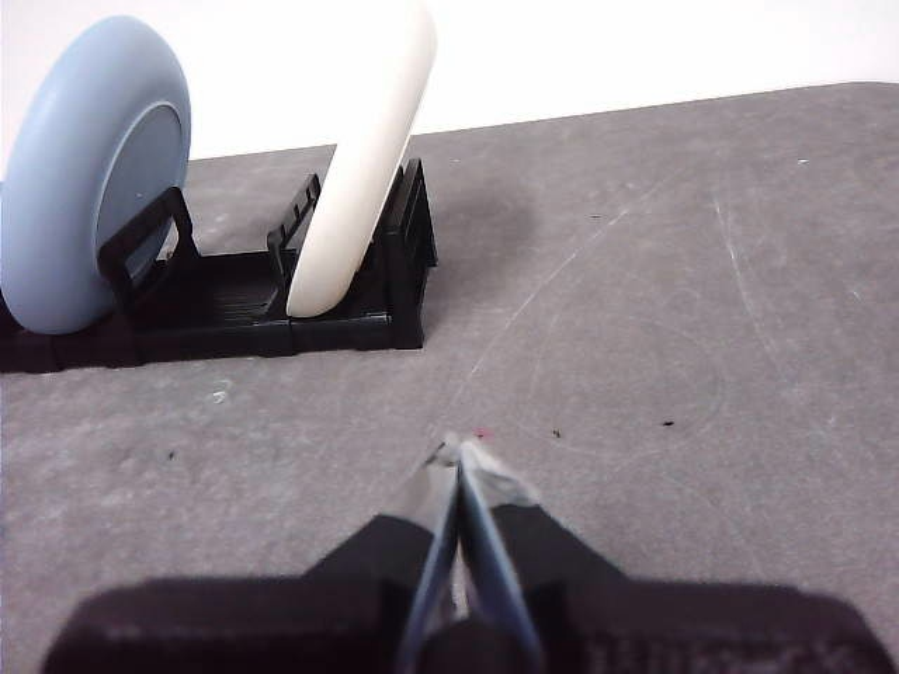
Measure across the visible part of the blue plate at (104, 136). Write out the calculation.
True span ≈ 17.5 cm
Edge pixels: (11, 311), (164, 42)
Apparent span = sqrt((164 - 11)^2 + (311 - 42)^2) = 309 px
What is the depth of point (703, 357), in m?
0.34
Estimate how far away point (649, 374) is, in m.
0.33
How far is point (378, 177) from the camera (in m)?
0.30
